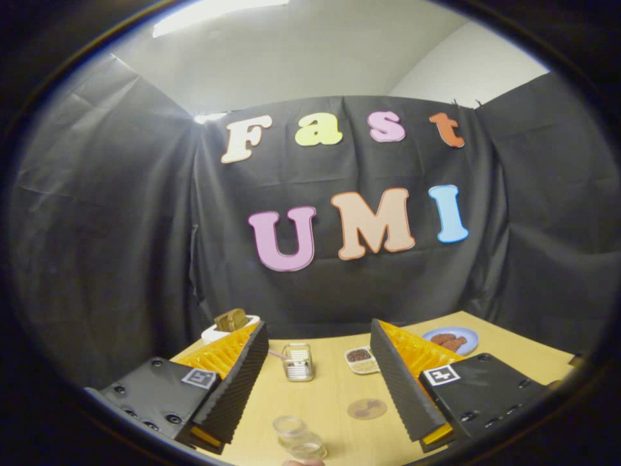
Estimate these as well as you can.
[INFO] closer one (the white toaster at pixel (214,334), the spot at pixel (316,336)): the white toaster at pixel (214,334)
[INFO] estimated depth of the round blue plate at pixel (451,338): 47.4 cm
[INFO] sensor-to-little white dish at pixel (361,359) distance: 47.3 cm
